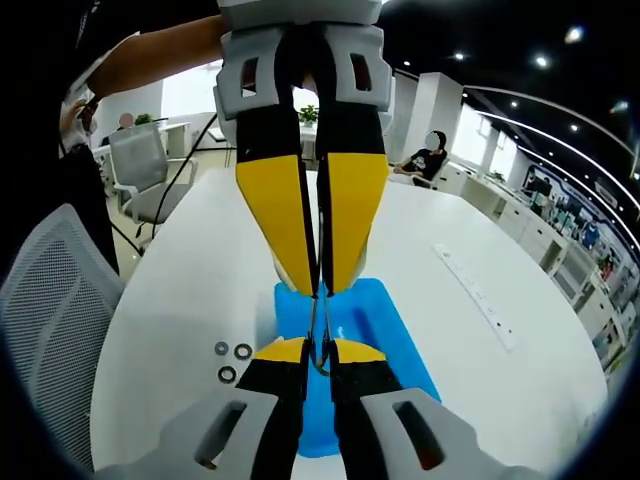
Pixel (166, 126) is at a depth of 2.786 m.
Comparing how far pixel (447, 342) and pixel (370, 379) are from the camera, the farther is pixel (447, 342).
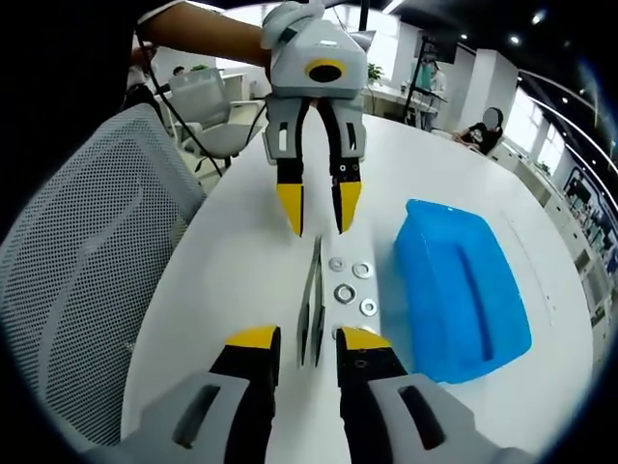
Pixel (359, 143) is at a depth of 0.165 m.
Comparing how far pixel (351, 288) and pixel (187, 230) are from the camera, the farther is pixel (187, 230).
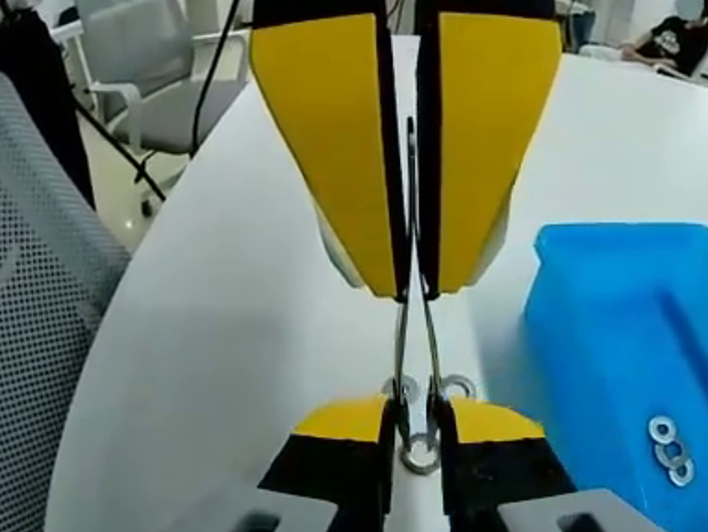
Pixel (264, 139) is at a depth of 0.333 m.
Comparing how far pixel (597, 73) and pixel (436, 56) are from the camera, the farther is pixel (597, 73).
